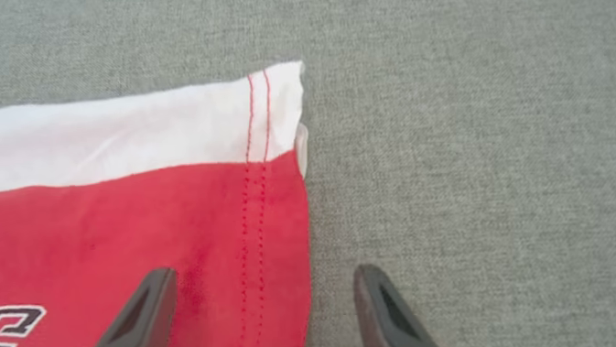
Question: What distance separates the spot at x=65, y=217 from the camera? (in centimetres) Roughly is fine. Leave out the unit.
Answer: 14

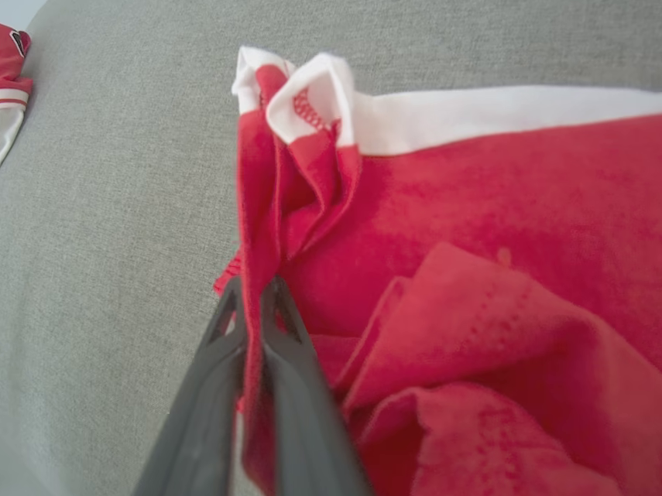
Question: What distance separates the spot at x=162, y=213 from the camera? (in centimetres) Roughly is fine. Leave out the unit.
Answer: 22

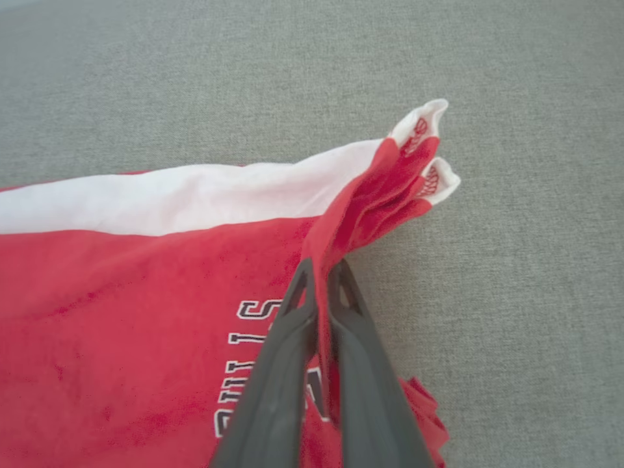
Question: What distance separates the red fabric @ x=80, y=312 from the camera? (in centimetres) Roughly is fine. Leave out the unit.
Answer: 16

